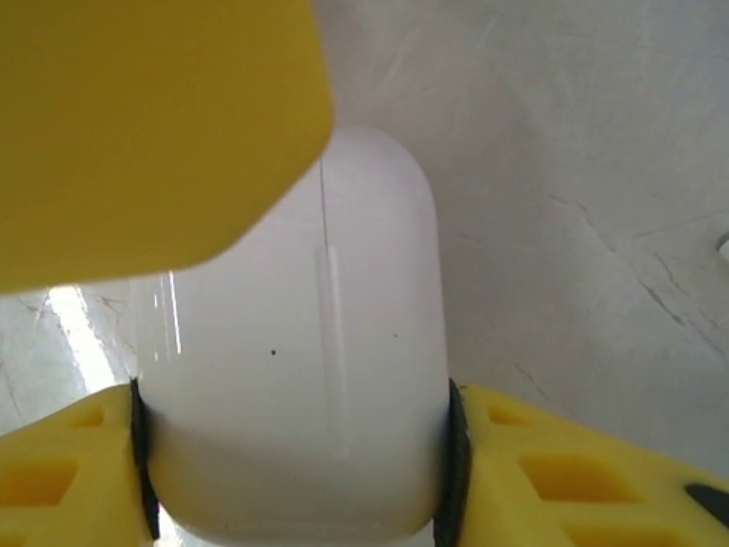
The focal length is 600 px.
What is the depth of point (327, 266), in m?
0.076
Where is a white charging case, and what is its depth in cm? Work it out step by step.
Location: (292, 353)
Edges: (137, 355), (443, 331)
Apparent size = √((443 − 137)² + (355 − 331)²) = 307 px
True size ≈ 4.2 cm
Distance from the camera = focal length × true size / apparent size = 600 × 4.2 / 307 = 8.2 cm
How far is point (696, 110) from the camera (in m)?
0.111
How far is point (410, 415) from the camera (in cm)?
7.5
